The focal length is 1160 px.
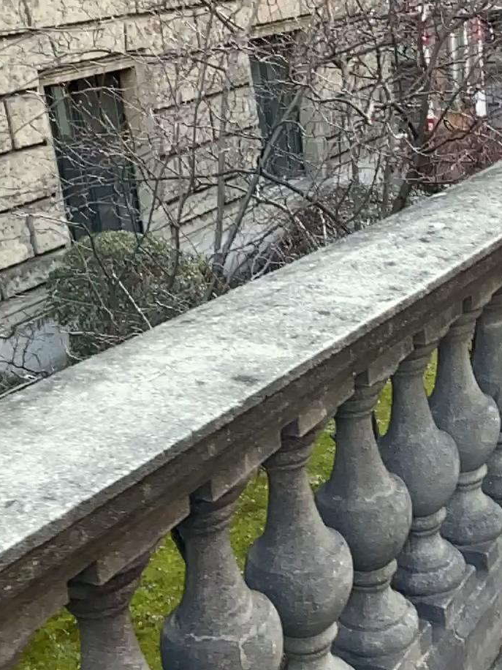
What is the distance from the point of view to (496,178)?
291cm

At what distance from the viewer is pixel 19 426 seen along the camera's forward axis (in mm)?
1539

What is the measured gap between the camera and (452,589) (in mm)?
2612

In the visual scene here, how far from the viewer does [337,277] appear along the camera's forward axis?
214 centimetres

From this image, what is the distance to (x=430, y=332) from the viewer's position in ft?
8.09

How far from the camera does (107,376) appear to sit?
5.56 feet

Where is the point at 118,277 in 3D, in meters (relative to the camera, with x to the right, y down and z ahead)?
(-0.32, -0.14, 2.82)

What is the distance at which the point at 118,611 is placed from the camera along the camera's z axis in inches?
66.5

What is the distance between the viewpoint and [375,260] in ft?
7.35

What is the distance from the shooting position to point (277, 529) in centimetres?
209

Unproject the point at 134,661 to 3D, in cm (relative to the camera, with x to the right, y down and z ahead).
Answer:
(-17, 47, 175)

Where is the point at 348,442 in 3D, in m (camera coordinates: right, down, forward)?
(0.19, 0.20, 2.24)
